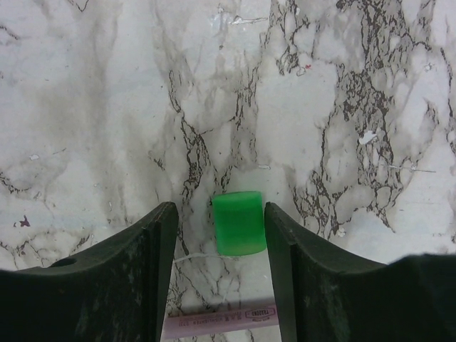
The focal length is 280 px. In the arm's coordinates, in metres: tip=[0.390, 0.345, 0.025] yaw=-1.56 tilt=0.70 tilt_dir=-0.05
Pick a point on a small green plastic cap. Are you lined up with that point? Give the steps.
Small green plastic cap: pixel (238, 210)
Spot straight below the gripper: (219, 209)
Gap right in the image: about 0.009 m
Gap up in the image: about 0.001 m
Image right, in the arm's axes = (cos(yaw), sin(yaw)) = (cos(-1.56), sin(-1.56)) = (0.011, -1.000)
Image up, in the arm's axes = (-sin(yaw), cos(yaw)) = (1.000, 0.011)
Move = gap right * image right + gap up * image up = 0.009 * (0.011, -1.000) + 0.001 * (1.000, 0.011) = (0.001, -0.009) m
Target = tip + move = (0.390, 0.345) + (0.001, -0.009) = (0.391, 0.336) m
Length of the move = sqrt(0.001^2 + (-0.009)^2) = 0.009 m
Lined up (within 0.02 m)? 0.009 < 0.02, so yes
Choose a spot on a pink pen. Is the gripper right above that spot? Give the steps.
Pink pen: pixel (236, 320)
Spot straight below the gripper: (219, 209)
Gap right in the image: about 0.008 m
Gap up in the image: about -0.068 m
Image right, in the arm's axes = (cos(yaw), sin(yaw)) = (cos(-1.56), sin(-1.56)) = (0.011, -1.000)
Image up, in the arm's axes = (-sin(yaw), cos(yaw)) = (1.000, 0.011)
Move = gap right * image right + gap up * image up = 0.008 * (0.011, -1.000) + (-0.068) * (1.000, 0.011) = (-0.068, -0.009) m
Target = tip + move = (0.390, 0.345) + (-0.068, -0.009) = (0.322, 0.336) m
Length of the move = sqrt((-0.068)^2 + (-0.009)^2) = 0.069 m
Lined up (within 0.02 m)? 0.069 >= 0.02, so no
